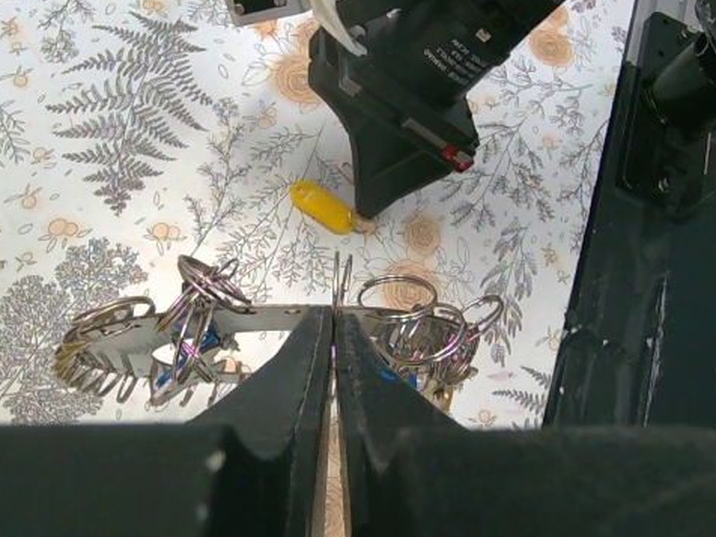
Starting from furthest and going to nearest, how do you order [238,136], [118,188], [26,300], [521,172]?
[521,172], [238,136], [118,188], [26,300]

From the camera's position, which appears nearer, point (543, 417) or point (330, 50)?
point (330, 50)

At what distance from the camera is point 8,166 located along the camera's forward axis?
352 millimetres

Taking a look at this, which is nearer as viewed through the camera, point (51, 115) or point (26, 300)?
point (26, 300)

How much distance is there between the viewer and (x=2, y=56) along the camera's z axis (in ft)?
1.23

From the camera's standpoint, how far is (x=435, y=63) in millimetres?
289

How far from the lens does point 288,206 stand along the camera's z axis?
0.39 metres

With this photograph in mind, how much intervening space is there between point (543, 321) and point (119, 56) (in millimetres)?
343

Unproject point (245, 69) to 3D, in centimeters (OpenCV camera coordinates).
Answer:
(-8.0, -14.2, 41.6)

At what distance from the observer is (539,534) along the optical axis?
0.101 feet

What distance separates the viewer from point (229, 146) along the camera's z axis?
1.289ft

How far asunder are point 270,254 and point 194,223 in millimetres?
51

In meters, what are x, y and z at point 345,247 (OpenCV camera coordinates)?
(-0.009, -0.014, 0.389)

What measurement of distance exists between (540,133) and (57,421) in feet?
1.27

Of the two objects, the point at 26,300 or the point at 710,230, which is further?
the point at 710,230

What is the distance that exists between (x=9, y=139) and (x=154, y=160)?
0.290 feet

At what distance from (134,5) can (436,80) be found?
0.821 ft

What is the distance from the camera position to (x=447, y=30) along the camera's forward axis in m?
0.28

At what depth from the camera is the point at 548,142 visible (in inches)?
18.13

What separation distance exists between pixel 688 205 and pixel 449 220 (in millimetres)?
201

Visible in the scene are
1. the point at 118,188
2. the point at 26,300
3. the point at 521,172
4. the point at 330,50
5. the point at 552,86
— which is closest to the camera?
the point at 330,50

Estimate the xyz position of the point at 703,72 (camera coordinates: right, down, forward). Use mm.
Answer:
(258, -147, 442)

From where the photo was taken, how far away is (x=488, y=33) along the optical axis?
27.7cm
